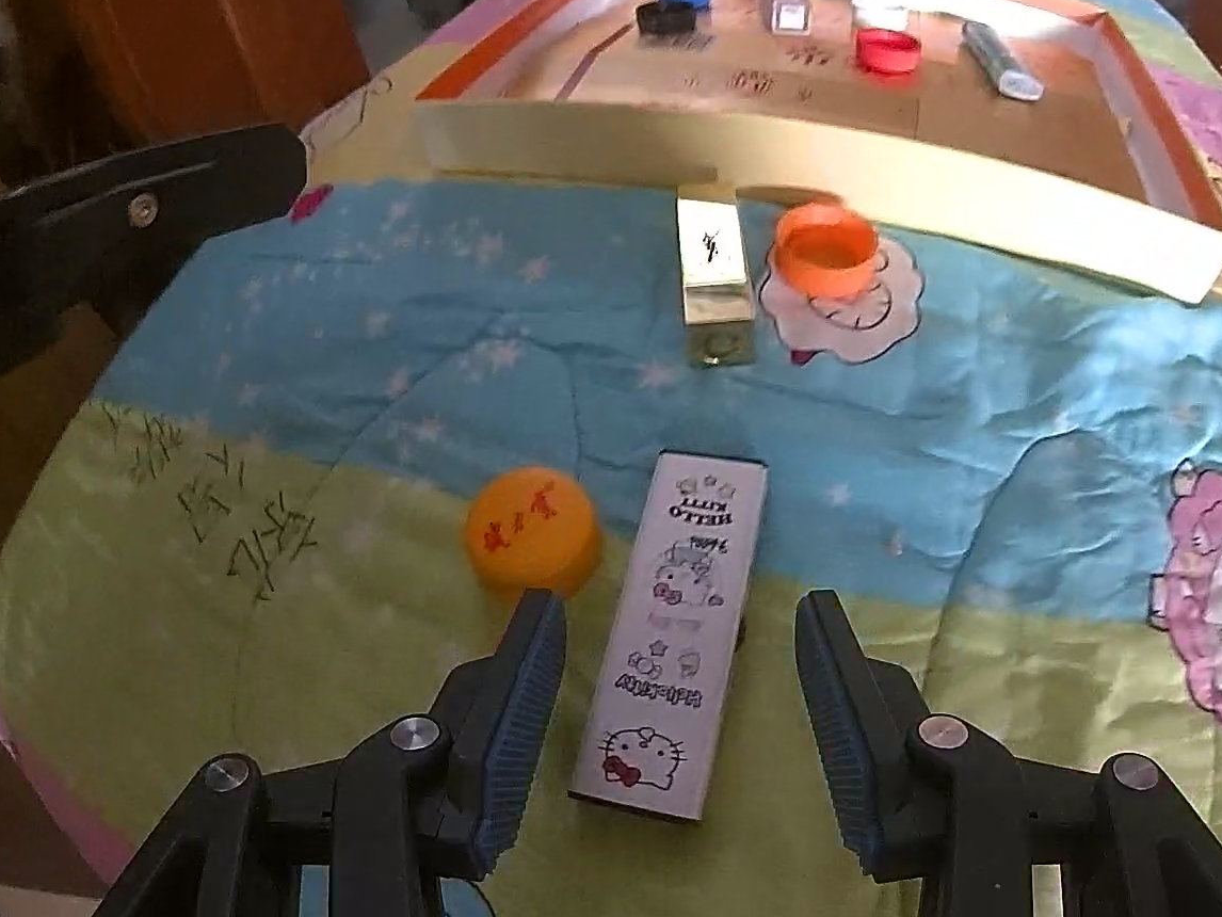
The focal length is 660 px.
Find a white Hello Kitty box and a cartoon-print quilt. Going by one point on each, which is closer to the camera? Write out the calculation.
White Hello Kitty box: pixel (671, 645), depth: about 12.3 cm
Cartoon-print quilt: pixel (1017, 452), depth: about 15.1 cm
Compare the depths: 12.3 < 15.1
Answer: white Hello Kitty box
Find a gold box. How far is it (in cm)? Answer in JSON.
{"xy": [714, 275], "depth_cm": 17.0}
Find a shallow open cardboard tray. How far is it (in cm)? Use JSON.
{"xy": [804, 160], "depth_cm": 19.1}
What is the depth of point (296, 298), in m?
0.200
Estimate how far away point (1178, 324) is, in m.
0.171
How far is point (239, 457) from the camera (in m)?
0.164
